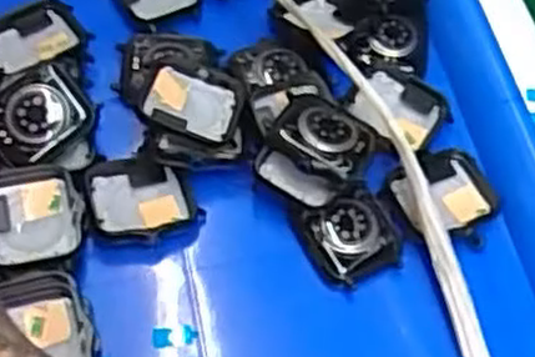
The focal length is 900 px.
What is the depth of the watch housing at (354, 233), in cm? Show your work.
Edge pixels: (336, 196), (376, 274)
Physical size ≈ 3.6 cm
Size in pixels = √((376 - 336)² + (274 - 196)²) = 88 px
Distance from the camera = focal length × physical size / size in pixels = 900 × 3.6 / 88 = 36.8 cm
